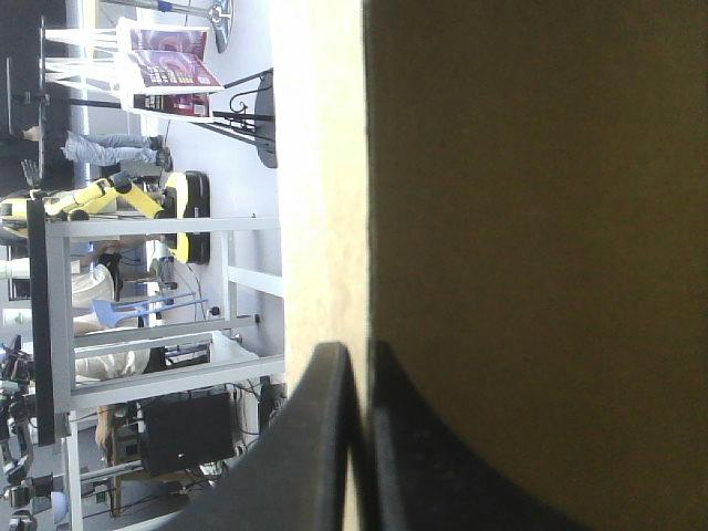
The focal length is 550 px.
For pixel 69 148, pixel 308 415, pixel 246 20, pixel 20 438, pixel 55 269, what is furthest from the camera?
pixel 69 148

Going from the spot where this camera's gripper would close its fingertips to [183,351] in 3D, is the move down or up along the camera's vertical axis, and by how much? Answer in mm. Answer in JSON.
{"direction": "down", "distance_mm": 705}

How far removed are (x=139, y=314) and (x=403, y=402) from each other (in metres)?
4.27

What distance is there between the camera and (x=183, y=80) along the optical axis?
2798 mm

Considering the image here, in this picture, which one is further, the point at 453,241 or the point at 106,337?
the point at 106,337

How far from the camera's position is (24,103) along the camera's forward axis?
8.563ft

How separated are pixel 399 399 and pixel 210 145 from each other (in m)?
4.28

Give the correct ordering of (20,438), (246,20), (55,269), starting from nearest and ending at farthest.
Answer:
(55,269)
(20,438)
(246,20)

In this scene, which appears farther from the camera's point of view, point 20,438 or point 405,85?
point 20,438

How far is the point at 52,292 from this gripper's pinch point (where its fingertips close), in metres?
1.79

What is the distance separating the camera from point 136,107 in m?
2.67

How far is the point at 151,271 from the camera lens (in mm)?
4898

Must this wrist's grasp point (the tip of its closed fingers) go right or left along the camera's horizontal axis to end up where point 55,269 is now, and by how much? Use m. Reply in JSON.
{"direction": "left", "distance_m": 0.898}

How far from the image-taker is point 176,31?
296.0cm

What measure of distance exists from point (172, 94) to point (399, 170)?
2.90 m

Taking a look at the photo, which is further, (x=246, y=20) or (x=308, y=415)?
(x=246, y=20)

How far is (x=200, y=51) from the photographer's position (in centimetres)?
298.5

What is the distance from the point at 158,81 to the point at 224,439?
78.47 inches

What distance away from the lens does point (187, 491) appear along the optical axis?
11.624ft

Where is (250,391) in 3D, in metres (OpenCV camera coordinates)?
(-0.532, 0.825, 2.957)

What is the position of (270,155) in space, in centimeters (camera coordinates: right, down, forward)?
(-45.6, -48.1, 316.3)

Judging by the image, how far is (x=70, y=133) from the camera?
476.5cm

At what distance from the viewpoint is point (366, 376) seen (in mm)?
100

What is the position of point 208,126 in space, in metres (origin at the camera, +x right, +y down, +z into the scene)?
(-0.835, -0.664, 3.255)

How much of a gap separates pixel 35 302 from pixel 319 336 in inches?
69.19

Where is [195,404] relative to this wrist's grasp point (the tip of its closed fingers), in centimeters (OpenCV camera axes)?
(-86.1, 89.7, 295.0)

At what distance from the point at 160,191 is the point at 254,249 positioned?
1.77 m
